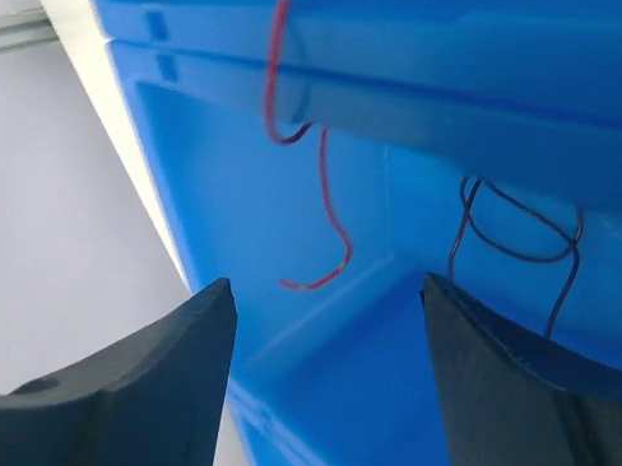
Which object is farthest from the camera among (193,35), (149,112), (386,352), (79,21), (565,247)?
(79,21)

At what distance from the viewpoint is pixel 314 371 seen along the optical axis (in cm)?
21.5

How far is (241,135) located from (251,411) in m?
0.12

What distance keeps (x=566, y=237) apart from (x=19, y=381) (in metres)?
0.60

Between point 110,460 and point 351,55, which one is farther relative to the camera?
point 351,55

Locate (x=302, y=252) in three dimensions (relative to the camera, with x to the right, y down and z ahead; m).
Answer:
(-0.003, 0.009, 0.222)

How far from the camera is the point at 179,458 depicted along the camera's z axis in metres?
0.09

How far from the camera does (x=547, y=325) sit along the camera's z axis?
0.21m

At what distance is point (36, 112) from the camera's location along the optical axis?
1.947 ft

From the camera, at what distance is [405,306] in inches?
9.38

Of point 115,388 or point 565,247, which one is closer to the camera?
point 115,388

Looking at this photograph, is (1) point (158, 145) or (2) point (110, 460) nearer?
(2) point (110, 460)

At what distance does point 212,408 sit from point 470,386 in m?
0.06

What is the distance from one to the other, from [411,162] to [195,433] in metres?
0.16

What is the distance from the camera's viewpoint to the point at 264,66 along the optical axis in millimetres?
104

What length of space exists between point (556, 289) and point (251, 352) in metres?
0.13

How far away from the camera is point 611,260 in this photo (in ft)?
0.57

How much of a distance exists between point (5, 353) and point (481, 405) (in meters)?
0.61

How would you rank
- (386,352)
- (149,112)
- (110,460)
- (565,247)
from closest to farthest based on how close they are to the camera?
1. (110,460)
2. (149,112)
3. (565,247)
4. (386,352)

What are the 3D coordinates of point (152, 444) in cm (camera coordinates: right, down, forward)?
(-2.5, 3.3, 7.9)

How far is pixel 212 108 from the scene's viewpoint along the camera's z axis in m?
0.17

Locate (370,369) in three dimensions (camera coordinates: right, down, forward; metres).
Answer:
(0.025, 0.058, 0.211)

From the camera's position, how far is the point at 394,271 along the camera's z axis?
0.26m
